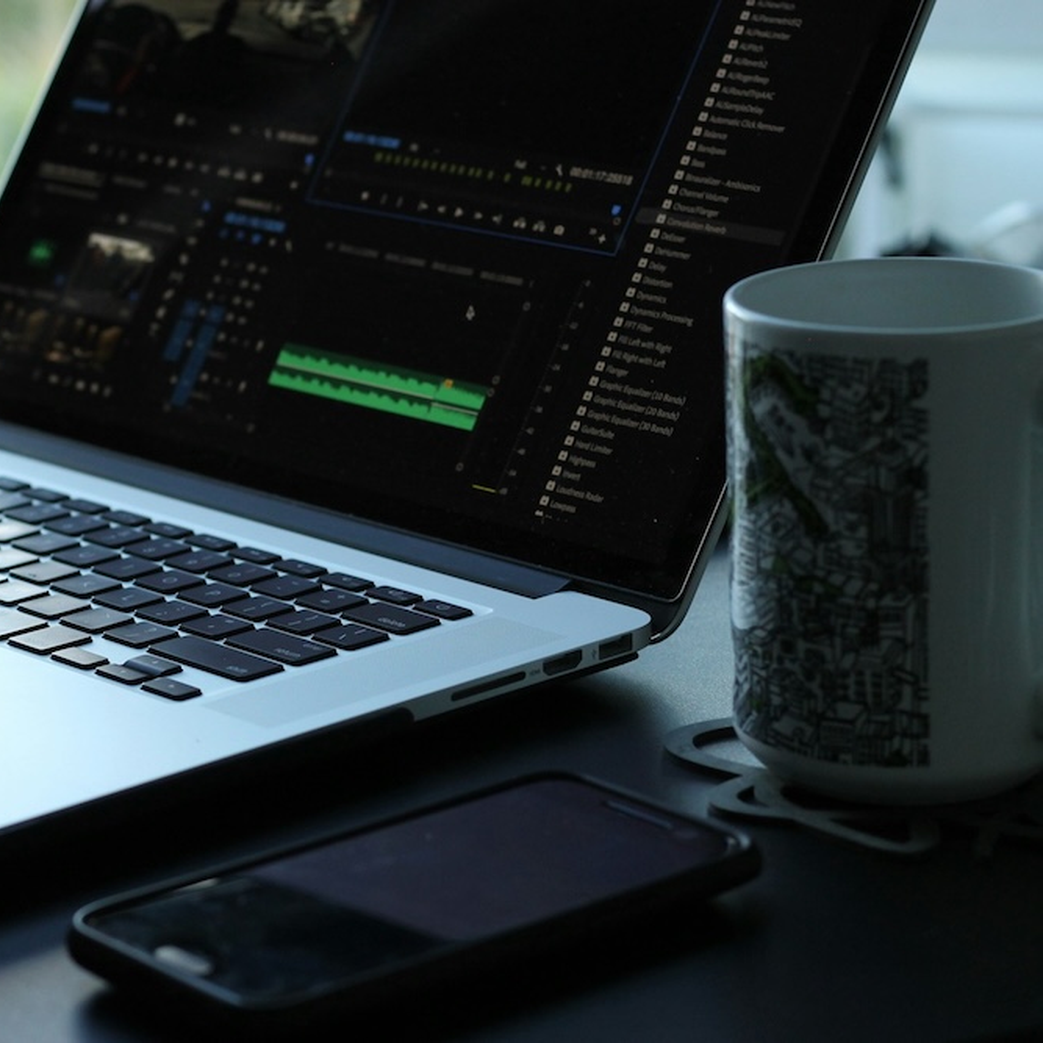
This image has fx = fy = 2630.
(1) nearer the camera? the smartphone at (405, 904) or pixel (290, 275)
Solution: The smartphone at (405, 904).
(2) Please tell me the depth of pixel (571, 307) as seen from the camera. Answer in centimeters.
Solution: It's roughly 65.8 cm from the lens.
(3) Tell me how far it is between pixel (290, 275) and the smartphone at (405, 904). Answer in centimeters.
Solution: Somewhere around 27.0 cm.
